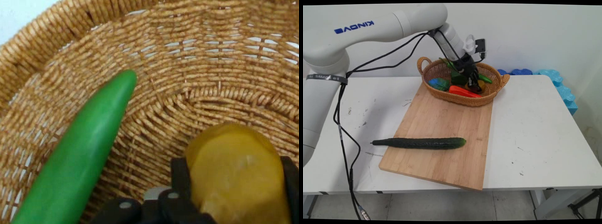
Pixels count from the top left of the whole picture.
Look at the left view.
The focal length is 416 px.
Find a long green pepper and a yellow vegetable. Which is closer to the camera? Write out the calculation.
Long green pepper: pixel (74, 182), depth ≈ 21.9 cm
Yellow vegetable: pixel (239, 182), depth ≈ 16.7 cm
Comparison: 16.7 < 21.9
Answer: yellow vegetable
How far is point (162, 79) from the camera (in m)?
0.244
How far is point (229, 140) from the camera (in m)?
0.181
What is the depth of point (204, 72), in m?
0.241
